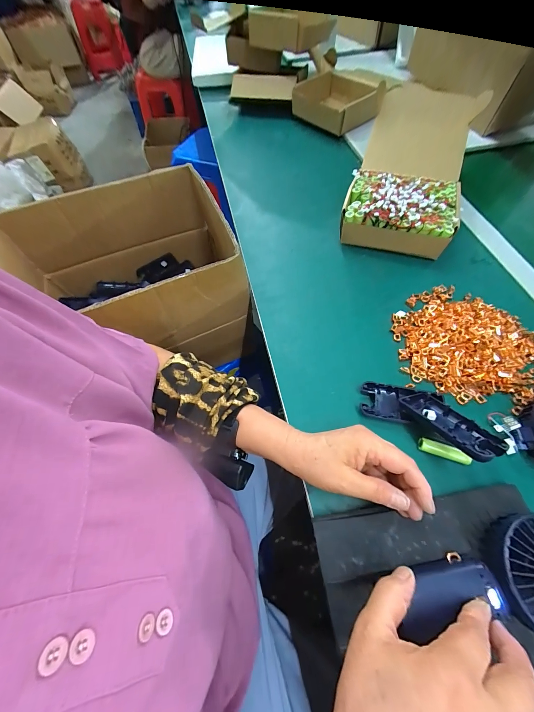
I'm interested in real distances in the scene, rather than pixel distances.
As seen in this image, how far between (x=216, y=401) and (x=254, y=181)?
0.591 meters

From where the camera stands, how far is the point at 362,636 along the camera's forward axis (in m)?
0.177

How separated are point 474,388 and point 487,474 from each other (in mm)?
98

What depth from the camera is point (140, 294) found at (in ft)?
1.135

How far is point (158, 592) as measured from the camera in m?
0.178

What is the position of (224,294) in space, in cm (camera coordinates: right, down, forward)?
(-6.5, -9.5, 41.7)

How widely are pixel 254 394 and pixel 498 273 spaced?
17.34 inches

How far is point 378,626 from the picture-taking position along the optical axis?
0.584 feet

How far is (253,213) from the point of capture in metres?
0.524

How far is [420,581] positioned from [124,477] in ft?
0.804

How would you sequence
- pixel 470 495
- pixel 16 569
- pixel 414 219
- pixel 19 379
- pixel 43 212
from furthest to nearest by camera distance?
pixel 43 212
pixel 414 219
pixel 470 495
pixel 19 379
pixel 16 569

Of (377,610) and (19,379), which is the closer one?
(19,379)

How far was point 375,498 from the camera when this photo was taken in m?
0.237

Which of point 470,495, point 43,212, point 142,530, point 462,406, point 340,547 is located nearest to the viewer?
point 142,530

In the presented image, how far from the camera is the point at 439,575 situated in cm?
21.9

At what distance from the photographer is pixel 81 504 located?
0.159 meters

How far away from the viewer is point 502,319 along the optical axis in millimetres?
360

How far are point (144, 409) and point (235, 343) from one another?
290mm

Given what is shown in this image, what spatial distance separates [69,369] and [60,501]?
82 mm

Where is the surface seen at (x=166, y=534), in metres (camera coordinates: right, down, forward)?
(-0.072, 0.129, 0.194)

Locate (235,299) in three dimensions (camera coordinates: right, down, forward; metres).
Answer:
(-0.051, -0.091, 0.435)

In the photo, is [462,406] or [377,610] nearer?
[377,610]

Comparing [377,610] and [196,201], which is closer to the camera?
[377,610]
